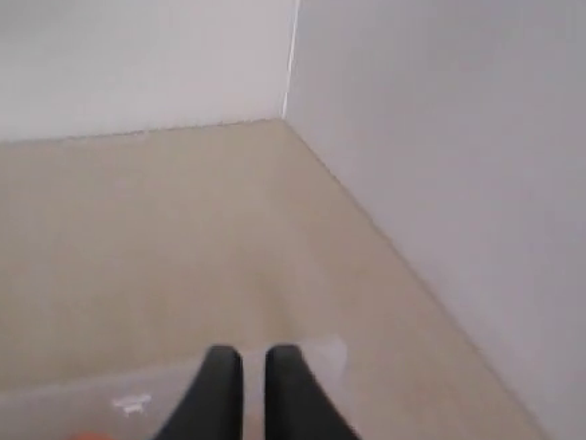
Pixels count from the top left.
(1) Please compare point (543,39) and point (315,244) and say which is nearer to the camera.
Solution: point (543,39)
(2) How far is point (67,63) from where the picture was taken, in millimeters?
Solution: 840 mm
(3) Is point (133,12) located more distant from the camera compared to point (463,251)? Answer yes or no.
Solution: yes
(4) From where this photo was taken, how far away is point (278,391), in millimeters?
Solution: 98 mm
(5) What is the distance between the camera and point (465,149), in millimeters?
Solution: 641 mm
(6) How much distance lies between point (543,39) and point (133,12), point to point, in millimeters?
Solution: 516 mm
